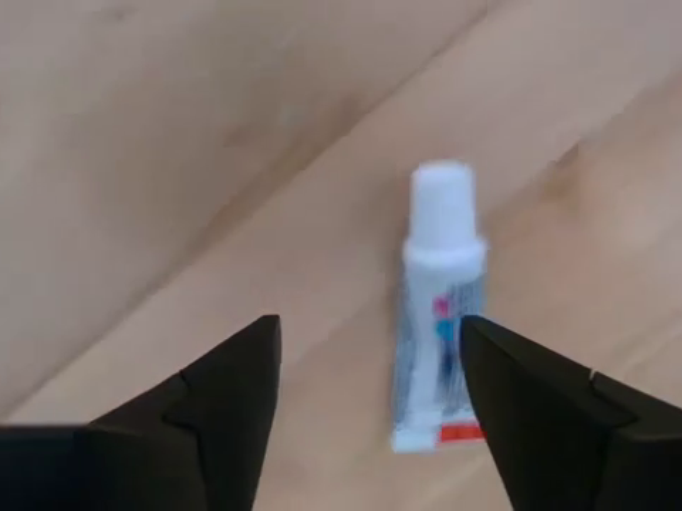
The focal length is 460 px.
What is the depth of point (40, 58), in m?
0.104
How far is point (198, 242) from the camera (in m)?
0.129
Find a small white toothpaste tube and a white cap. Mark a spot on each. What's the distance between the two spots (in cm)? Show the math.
Small white toothpaste tube: pixel (444, 297), depth ~ 12.8 cm
White cap: pixel (444, 210), depth ~ 11.7 cm
Gap across the image ~ 2.3 cm
Depth gap = 12.8 - 11.7 = 1.1 cm
Distance = sqrt(gap across the image**2 + depth gap**2) = sqrt(2.3**2 + 1.1**2) = 2.5 cm
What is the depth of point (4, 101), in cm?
10.6
